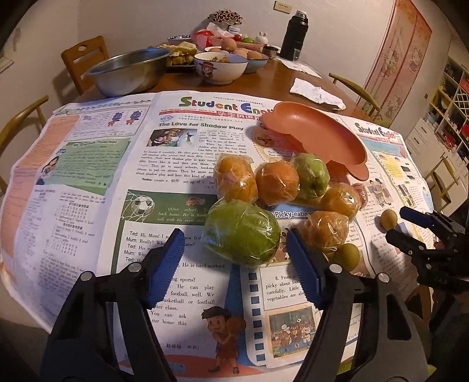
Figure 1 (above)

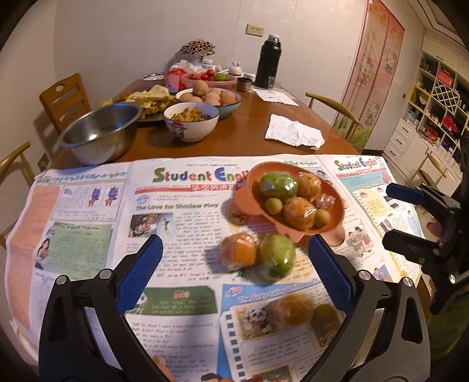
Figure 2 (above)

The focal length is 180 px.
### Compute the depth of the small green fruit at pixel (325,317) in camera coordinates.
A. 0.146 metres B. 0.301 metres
A. 0.146 metres

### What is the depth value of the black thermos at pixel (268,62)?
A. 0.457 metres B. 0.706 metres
B. 0.706 metres

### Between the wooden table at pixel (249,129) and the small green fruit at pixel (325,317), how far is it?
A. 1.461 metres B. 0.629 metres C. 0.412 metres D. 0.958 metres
C. 0.412 metres

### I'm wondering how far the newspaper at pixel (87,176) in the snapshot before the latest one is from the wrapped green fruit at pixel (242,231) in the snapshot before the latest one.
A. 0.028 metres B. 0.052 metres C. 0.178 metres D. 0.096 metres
C. 0.178 metres

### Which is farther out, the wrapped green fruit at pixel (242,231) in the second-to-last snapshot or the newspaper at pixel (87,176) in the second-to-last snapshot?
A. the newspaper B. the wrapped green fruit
A. the newspaper

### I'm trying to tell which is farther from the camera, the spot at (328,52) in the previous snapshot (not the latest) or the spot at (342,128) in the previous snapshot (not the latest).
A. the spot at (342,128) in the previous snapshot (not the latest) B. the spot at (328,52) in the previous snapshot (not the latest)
B. the spot at (328,52) in the previous snapshot (not the latest)

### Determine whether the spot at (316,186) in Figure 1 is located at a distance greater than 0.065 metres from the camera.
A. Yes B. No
A. Yes

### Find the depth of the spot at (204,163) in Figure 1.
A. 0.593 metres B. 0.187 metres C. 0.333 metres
B. 0.187 metres

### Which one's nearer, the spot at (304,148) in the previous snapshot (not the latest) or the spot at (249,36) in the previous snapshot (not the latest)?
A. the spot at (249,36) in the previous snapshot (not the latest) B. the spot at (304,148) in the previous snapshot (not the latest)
B. the spot at (304,148) in the previous snapshot (not the latest)

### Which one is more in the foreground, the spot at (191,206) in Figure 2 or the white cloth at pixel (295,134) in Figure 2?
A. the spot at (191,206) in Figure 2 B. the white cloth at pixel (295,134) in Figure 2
A. the spot at (191,206) in Figure 2

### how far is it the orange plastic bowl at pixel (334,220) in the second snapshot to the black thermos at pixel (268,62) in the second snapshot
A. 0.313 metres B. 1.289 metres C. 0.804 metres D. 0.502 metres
C. 0.804 metres

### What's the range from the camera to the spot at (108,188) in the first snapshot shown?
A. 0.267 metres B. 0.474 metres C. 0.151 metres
C. 0.151 metres

